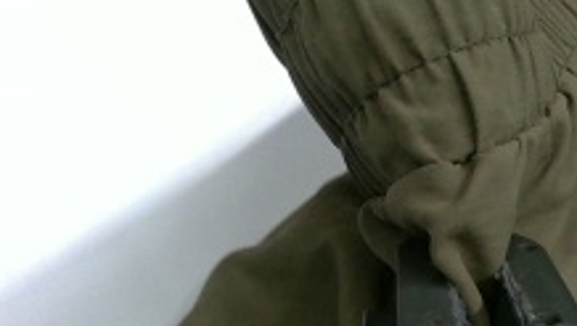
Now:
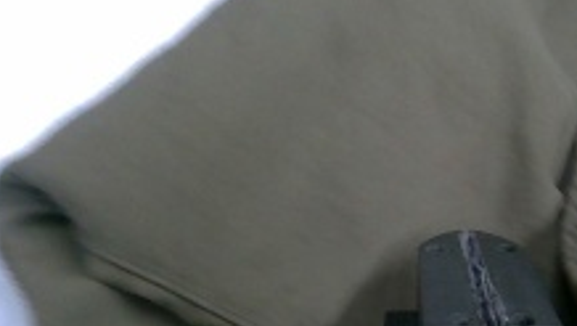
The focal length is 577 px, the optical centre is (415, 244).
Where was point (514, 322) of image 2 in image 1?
on the gripper
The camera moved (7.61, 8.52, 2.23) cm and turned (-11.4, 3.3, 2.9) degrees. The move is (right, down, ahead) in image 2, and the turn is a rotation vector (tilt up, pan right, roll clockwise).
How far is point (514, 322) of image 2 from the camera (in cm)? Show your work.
In image 1: it moves with the camera, so can't triangulate
Depth ≈ 8.2 cm
